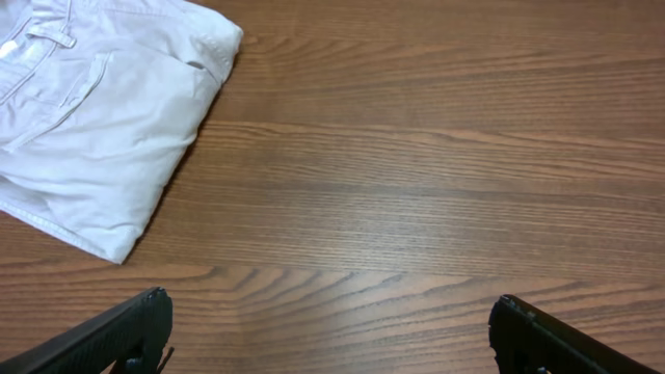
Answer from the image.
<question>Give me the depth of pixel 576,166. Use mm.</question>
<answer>373 mm</answer>
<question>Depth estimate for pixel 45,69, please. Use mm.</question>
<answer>359 mm</answer>
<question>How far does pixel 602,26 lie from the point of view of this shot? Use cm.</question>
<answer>44.3 cm</answer>
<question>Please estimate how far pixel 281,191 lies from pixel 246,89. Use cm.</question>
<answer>13.4 cm</answer>
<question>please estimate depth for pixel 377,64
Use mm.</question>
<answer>412 mm</answer>
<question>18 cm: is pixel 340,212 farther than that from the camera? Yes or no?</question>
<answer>Yes</answer>
